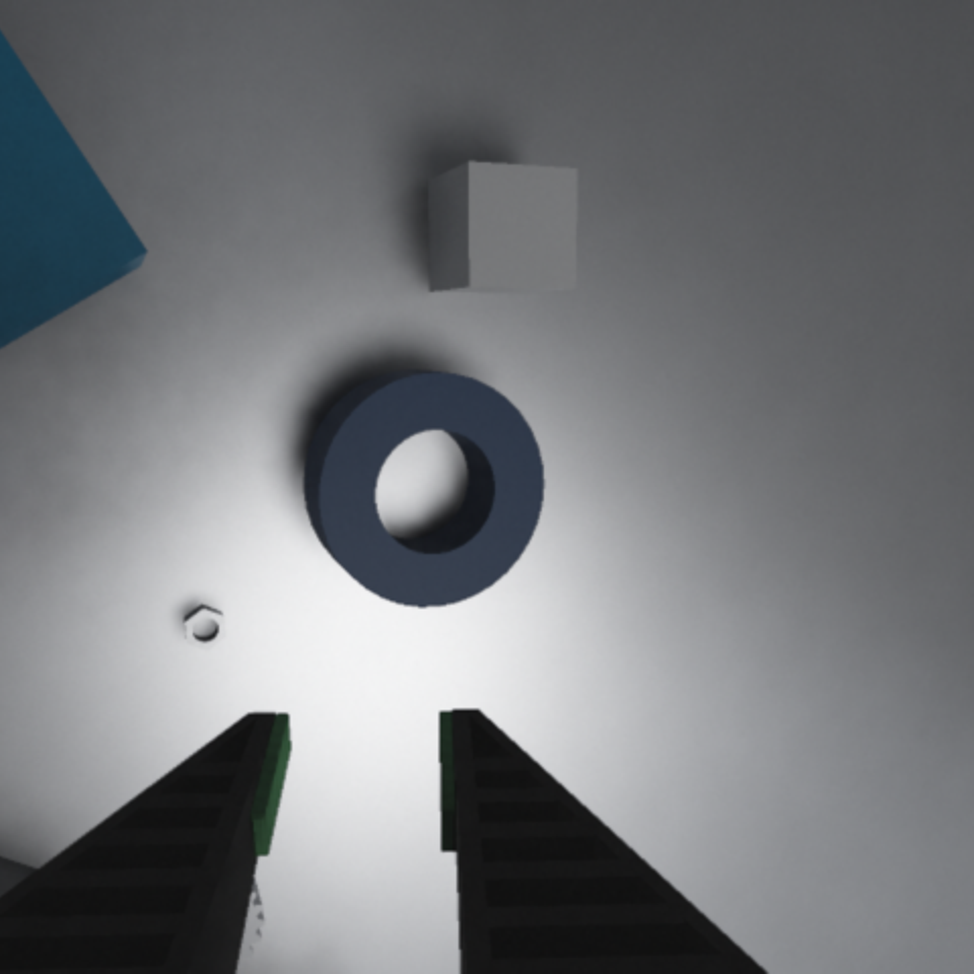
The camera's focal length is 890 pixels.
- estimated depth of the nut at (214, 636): 22.7 cm
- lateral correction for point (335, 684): left 1.6 cm
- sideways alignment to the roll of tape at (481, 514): right 2.4 cm
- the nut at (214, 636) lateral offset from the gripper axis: left 4.5 cm
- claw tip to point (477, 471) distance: 11.4 cm
